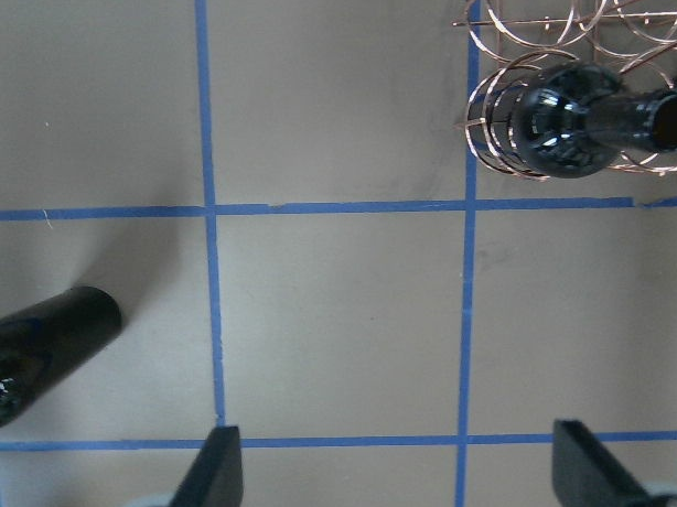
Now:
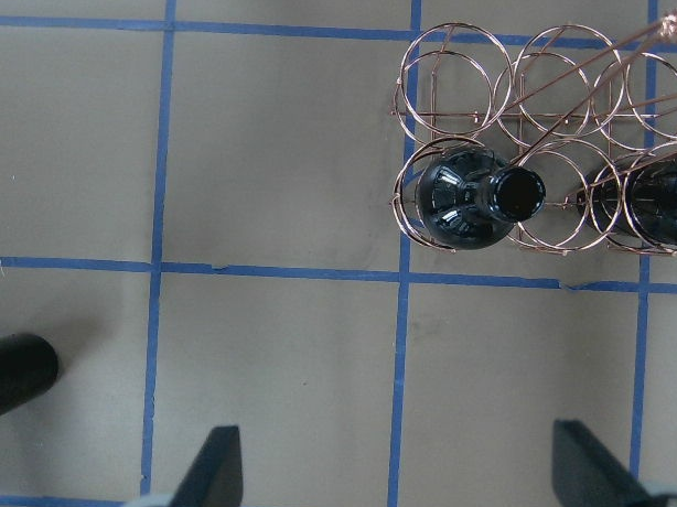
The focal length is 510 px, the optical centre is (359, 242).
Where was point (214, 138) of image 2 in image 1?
[258, 65]
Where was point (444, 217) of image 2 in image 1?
[546, 143]
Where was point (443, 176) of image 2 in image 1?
[546, 100]
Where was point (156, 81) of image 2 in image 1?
[187, 2]
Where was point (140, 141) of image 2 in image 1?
[178, 74]
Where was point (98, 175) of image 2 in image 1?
[137, 115]
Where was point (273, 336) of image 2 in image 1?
[338, 273]
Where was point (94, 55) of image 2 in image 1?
out of view
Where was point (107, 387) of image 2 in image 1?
[173, 333]
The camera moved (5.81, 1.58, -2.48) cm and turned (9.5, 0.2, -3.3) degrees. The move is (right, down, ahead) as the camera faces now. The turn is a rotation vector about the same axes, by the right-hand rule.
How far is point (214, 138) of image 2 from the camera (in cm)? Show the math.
Match in image 1: (258, 65)
Lens distortion: small
With the camera's turn undone = (258, 65) rotated by (-9.5, -0.2, 3.3) degrees = (268, 150)
Disparity in x = 268 - 214 = 54 px
Pixels from centre = 268 - 359 = -91 px
Depth = (focal length * move right - pixels from centre * move ahead) / disparity = (510 * 5.81 - (-91) * (-2.48)) / 54 = (2963.1 - 225.68) / 54 = 2737.42 / 54 = 50.7 cm
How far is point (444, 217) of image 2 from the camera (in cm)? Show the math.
Match in image 1: (546, 143)
Lens distortion: small
With the camera's turn undone = (546, 143) rotated by (-9.5, -0.2, 3.3) degrees = (544, 239)
Disparity in x = 544 - 444 = 100 px
Pixels from centre = 544 - 359 = 185 px
Depth = (focal length * move right - pixels from centre * move ahead) / disparity = (510 * 5.81 - 185 * (-2.48)) / 100 = (2963.1 - (-458.8)) / 100 = 3421.9 / 100 = 34.2 cm
